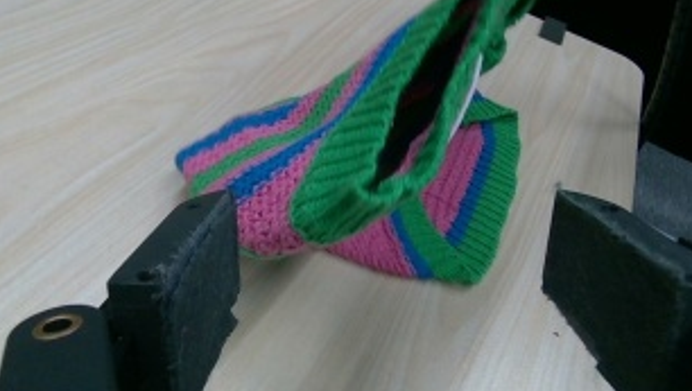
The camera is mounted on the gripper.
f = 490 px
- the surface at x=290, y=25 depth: 32.7 centimeters
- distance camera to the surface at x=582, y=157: 29.9 centimeters
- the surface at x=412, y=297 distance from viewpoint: 20.0 centimeters
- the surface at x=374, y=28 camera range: 35.4 centimeters
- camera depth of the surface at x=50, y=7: 28.1 centimeters
